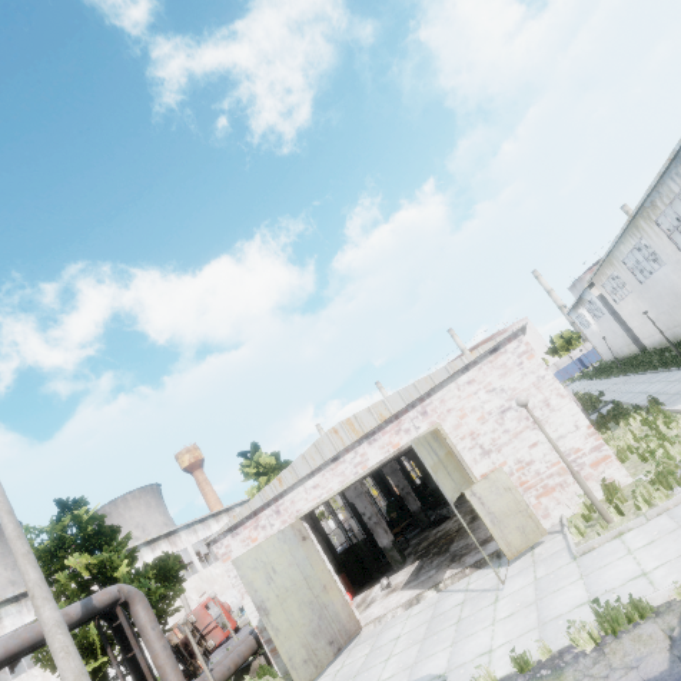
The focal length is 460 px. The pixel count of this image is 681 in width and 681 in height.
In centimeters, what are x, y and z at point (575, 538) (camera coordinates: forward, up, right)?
(998, -462, 546)

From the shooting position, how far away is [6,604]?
28.7 meters

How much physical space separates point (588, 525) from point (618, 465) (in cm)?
214

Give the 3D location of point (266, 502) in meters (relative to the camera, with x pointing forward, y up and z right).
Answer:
(15.27, -5.57, -2.45)

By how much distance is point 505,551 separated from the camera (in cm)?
1109

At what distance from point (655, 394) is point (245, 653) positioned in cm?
2053

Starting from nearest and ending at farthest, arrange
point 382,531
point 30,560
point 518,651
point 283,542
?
point 518,651, point 30,560, point 283,542, point 382,531

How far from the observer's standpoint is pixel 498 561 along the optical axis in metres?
12.0

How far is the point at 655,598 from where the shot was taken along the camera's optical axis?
6100mm

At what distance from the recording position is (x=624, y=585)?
279 inches

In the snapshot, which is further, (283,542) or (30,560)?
(283,542)

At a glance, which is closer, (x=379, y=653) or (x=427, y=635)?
(x=427, y=635)

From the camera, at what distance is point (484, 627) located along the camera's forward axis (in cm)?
880

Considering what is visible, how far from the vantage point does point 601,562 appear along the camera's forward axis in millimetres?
8306

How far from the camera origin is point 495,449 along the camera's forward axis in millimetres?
12761

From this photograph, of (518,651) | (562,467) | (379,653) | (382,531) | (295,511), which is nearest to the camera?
(518,651)

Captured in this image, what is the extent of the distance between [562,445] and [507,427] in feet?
5.06

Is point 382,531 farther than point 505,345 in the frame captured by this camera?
Yes

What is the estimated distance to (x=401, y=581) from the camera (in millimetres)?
16110

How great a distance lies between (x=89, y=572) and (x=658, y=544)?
17.2 m

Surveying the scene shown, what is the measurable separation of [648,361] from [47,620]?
117ft

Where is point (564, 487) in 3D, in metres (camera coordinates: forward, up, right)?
(12.00, -4.08, 6.18)

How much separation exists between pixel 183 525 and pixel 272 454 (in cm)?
1954
